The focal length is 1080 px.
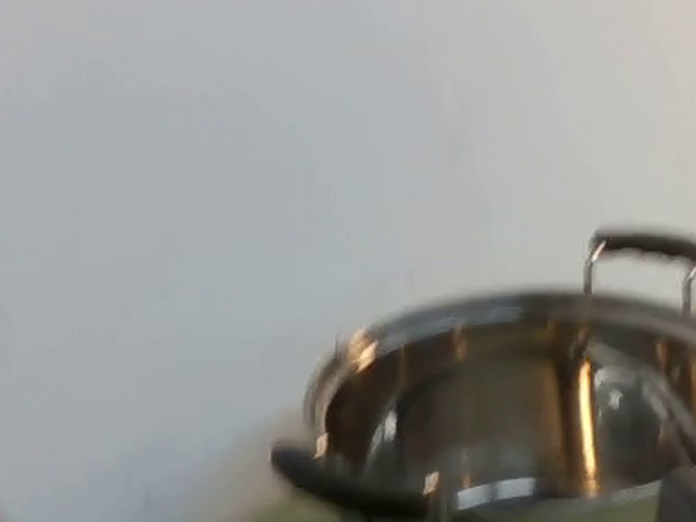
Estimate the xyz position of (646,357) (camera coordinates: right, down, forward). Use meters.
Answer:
(0.169, 0.055, 0.621)

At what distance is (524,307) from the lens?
0.645m

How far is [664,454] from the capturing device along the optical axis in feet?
1.997

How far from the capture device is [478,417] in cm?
66.2

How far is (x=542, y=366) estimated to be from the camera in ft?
2.138

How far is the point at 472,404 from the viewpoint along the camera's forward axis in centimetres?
66.2

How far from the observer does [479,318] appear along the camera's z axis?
2.137 feet

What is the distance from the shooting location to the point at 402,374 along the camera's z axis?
646 mm

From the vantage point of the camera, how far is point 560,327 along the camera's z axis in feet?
2.111

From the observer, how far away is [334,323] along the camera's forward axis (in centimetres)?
71.9

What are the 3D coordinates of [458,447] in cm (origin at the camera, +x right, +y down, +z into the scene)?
(6.7, 11.4, 66.0)
